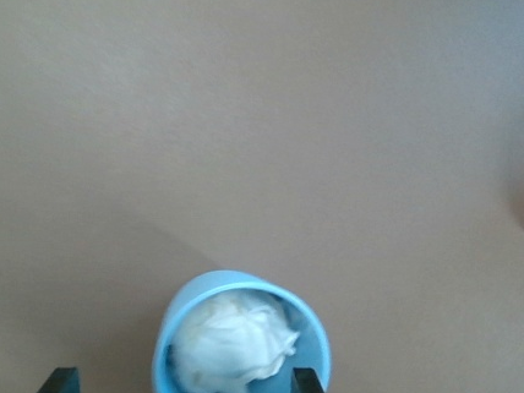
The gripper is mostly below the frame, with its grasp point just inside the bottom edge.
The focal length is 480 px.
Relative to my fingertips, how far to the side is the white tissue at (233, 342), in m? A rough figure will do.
0.02 m right, roughly.

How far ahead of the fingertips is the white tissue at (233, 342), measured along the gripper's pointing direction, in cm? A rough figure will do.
About 7 cm, forward only.

